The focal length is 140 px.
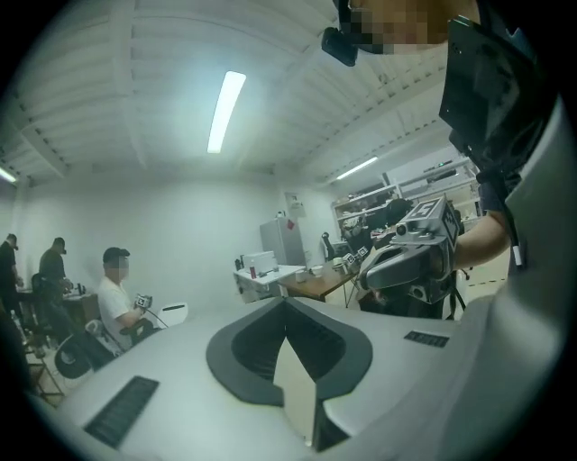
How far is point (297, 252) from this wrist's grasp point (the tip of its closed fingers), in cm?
226.5

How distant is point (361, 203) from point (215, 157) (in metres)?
3.964

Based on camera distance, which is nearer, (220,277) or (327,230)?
(220,277)

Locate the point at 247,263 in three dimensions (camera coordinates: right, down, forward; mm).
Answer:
(-509, 513, 1807)

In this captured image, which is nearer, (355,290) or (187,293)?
(187,293)

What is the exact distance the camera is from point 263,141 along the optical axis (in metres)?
2.219

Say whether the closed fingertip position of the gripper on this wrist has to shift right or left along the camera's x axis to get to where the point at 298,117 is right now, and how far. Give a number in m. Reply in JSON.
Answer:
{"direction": "right", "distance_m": 0.219}

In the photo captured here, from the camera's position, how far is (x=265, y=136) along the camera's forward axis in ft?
6.881

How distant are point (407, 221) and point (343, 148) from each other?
339.9 centimetres

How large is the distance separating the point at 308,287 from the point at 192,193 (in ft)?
7.435

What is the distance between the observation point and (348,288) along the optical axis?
85.66 inches

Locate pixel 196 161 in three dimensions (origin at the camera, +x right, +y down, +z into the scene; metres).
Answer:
(-1.628, -1.198, 2.120)

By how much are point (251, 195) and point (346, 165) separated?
297.3cm

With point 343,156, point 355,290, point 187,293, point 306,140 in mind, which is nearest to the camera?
point 187,293

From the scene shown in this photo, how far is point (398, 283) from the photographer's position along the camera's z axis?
0.125 m

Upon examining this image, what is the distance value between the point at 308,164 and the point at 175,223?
9.645 feet

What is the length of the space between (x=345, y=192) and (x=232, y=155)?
3548 mm

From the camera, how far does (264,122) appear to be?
69.80 inches

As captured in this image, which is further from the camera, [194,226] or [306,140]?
[306,140]

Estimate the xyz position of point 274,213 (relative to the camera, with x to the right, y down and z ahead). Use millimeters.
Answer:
(-211, -267, 2880)

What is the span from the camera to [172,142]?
1562 millimetres

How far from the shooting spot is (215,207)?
2.197 metres

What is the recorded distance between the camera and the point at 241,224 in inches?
95.05

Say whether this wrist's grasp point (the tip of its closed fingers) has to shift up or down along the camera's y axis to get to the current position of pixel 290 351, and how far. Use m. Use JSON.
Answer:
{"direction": "down", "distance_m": 1.224}

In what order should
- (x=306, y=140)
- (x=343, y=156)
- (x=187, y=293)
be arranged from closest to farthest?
(x=187, y=293)
(x=306, y=140)
(x=343, y=156)

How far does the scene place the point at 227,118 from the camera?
118.1 centimetres

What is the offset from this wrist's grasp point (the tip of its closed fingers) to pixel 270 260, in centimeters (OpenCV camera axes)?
(-19.4, 39.3, 161.3)
